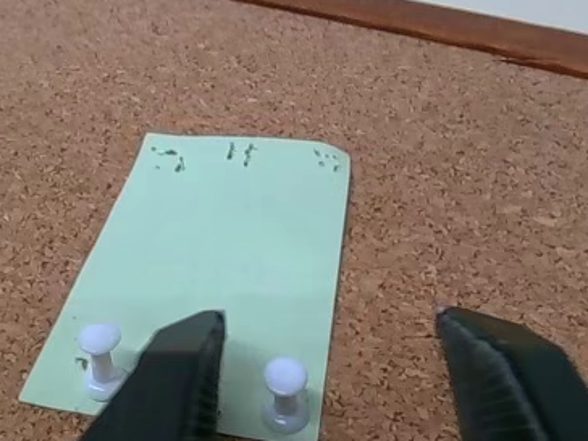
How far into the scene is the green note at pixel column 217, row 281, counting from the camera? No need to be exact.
Around 5 inches.
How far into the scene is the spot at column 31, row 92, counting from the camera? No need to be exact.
Around 7 inches.
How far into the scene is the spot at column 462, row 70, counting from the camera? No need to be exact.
Around 7 inches.
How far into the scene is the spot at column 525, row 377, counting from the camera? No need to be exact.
Around 3 inches.
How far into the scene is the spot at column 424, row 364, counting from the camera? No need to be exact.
Around 4 inches.
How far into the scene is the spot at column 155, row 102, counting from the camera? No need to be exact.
Around 7 inches.
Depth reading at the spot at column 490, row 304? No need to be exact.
Around 5 inches.
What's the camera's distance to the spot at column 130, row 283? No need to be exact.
Around 5 inches.
